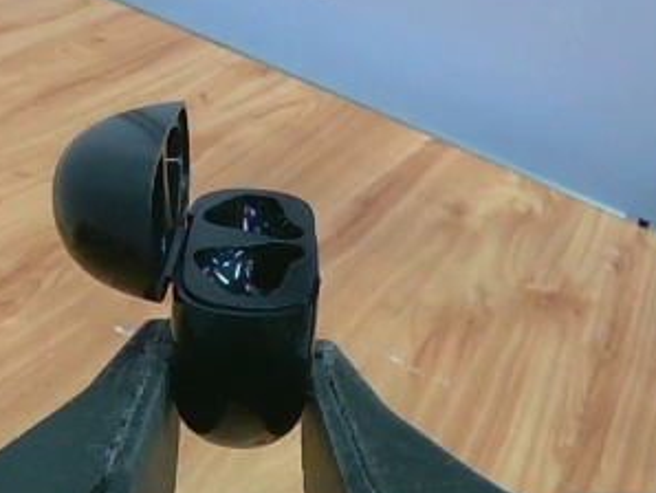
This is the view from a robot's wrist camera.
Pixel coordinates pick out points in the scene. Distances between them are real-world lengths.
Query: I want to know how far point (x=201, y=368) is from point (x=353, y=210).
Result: Close to 19.7in.
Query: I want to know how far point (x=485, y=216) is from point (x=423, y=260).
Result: Close to 3.7in.
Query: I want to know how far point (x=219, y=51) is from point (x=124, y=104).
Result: Close to 6.2in.
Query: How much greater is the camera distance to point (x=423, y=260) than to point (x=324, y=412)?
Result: 18.8in, approximately.
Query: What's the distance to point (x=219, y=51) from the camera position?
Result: About 31.1in from the camera.
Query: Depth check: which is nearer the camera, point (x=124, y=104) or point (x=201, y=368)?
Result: Looks like point (x=201, y=368).
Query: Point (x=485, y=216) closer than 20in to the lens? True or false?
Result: False
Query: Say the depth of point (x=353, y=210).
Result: The camera is 24.2in from point (x=353, y=210).
